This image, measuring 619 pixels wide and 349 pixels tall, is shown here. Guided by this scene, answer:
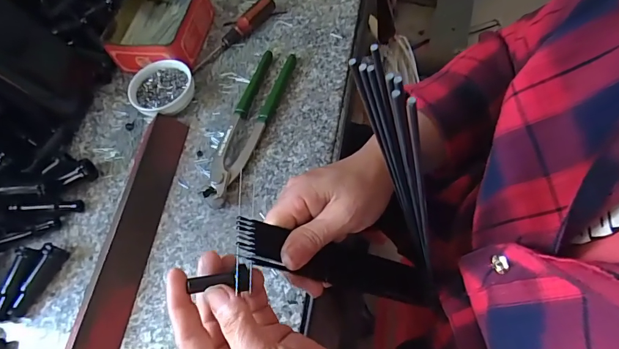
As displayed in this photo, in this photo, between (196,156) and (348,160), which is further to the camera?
(196,156)

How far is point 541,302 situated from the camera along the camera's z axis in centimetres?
23.3

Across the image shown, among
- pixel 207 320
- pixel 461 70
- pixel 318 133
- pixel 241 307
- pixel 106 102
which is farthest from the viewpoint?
pixel 106 102

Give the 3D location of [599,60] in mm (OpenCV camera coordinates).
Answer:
(169, -66, 232)

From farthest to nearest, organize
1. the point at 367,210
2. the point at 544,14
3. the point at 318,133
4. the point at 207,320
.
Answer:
1. the point at 318,133
2. the point at 544,14
3. the point at 367,210
4. the point at 207,320

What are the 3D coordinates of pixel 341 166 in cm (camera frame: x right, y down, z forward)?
(2.4, -0.6, 30.0)

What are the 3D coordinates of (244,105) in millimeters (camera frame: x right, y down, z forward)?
(-72, -78, 446)

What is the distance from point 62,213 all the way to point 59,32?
0.765 feet

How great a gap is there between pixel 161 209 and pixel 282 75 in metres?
0.20

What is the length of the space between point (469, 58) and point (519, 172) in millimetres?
159

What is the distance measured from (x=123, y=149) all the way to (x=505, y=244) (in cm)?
39.4

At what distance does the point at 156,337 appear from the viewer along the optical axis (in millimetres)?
341

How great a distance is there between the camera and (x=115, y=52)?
18.65 inches

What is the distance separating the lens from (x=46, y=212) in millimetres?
406

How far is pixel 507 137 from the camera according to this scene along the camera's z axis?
26.5cm

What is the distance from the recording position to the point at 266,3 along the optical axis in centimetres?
49.8

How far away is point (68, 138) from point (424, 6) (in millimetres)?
1502

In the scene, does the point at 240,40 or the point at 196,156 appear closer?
the point at 196,156

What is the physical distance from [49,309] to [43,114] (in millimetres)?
218

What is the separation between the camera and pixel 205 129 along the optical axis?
0.45m

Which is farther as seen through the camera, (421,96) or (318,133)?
(318,133)

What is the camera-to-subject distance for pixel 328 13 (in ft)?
1.67

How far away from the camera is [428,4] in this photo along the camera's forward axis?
5.270 ft
